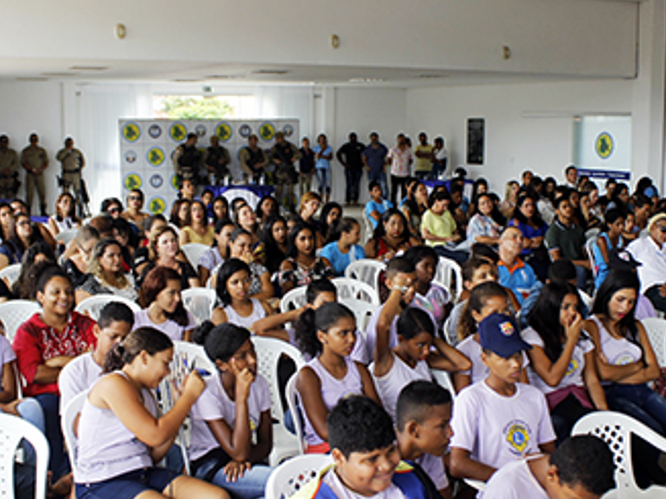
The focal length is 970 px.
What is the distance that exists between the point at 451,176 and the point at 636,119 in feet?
16.8

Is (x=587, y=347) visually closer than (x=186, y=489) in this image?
No

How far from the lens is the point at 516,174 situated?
18172mm

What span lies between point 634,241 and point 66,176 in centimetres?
1143

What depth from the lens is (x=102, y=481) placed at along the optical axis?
3336 mm

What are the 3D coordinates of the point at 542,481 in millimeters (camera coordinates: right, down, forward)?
(597, 660, 2728)

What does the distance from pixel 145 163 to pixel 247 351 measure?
1345cm

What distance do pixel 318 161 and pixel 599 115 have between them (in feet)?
18.1

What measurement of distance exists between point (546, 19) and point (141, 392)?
1198 cm

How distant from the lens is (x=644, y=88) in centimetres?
1504

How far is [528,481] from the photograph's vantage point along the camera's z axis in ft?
8.92

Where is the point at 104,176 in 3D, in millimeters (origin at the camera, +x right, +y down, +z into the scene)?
(-4243, -1362, 18219)

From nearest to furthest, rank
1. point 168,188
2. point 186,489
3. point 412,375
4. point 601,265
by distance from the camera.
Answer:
point 186,489, point 412,375, point 601,265, point 168,188

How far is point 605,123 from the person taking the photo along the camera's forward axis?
16.7m

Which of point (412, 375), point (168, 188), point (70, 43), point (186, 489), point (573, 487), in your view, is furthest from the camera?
point (168, 188)

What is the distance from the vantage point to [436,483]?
337 centimetres

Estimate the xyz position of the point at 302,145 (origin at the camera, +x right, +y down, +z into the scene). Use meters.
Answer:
(-0.58, -2.00, 18.75)

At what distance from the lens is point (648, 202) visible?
9.60 m

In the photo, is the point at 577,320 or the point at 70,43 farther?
the point at 70,43

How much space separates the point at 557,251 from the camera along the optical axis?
8.59m

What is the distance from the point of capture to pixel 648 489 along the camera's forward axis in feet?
12.2

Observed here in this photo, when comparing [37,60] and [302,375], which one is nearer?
[302,375]

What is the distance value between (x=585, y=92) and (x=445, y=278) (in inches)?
376
